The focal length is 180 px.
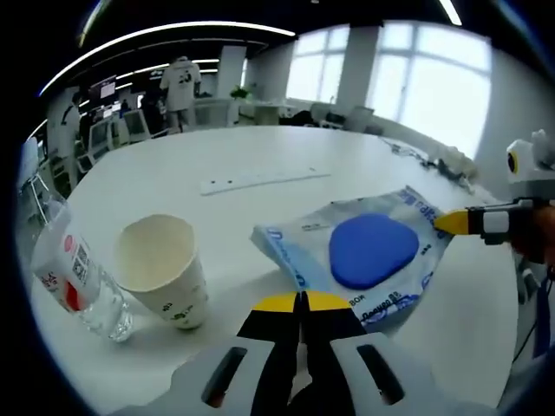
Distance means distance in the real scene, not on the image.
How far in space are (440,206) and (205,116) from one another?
2179 millimetres

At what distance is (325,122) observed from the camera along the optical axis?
7.415 feet

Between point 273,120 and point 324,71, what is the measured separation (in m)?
1.481

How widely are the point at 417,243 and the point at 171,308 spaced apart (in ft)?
0.735

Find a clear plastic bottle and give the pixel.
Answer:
(74, 281)

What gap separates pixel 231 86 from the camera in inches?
157.53

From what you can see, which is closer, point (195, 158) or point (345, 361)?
point (345, 361)

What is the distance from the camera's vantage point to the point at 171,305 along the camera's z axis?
8.5 cm

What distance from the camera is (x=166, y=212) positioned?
9.12 inches

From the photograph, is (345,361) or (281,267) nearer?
(345,361)

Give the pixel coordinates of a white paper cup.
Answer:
(165, 272)

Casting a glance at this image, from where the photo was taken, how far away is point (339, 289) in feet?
0.429

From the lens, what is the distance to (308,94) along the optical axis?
10.576 feet

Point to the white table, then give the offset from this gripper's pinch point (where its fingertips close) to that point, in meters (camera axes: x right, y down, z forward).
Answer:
(260, 147), offset (-0.107, -0.252, 0.405)

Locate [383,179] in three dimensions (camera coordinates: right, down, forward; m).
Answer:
(0.241, -0.094, 0.465)

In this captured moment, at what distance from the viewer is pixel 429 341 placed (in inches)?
4.77

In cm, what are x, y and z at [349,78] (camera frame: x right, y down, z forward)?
(85.7, -221.4, 232.5)

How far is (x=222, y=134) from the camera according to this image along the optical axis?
641 mm

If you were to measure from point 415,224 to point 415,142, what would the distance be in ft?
7.635

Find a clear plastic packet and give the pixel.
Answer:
(372, 250)

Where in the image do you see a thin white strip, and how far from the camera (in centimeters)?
(264, 178), 35.8 centimeters
